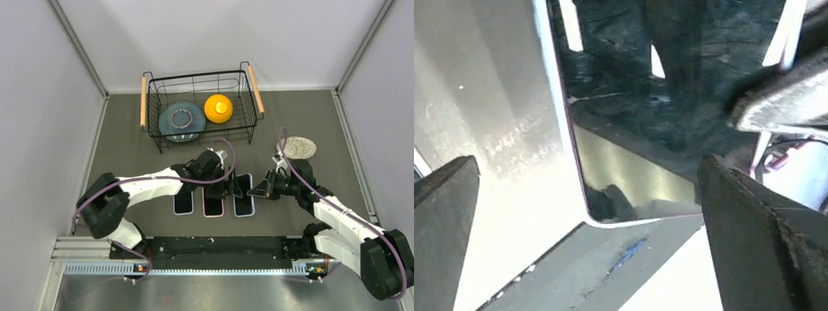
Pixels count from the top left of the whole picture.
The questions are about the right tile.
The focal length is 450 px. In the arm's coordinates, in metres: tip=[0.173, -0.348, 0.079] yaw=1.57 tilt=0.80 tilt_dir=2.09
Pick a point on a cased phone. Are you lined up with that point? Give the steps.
Cased phone: at (670, 40)
Spot straight below the gripper: (570, 156)
Error right in the image: about 0.019 m
Error up in the image: about 0.044 m
Image right, in the arm's axes = (cos(yaw), sin(yaw)) = (cos(1.57), sin(1.57)) = (0.001, 1.000)
Image up, in the arm's axes = (-sin(yaw), cos(yaw)) = (-1.000, 0.001)
Move = error right * image right + error up * image up = 0.019 * (0.001, 1.000) + 0.044 * (-1.000, 0.001) = (-0.044, 0.019) m
Goal = tip + move = (0.173, -0.348) + (-0.044, 0.019) = (0.129, -0.329) m
Distance to move = sqrt((-0.044)^2 + 0.019^2) = 0.048 m
Lined up (within 0.02 m)? 0.048 >= 0.02, so no
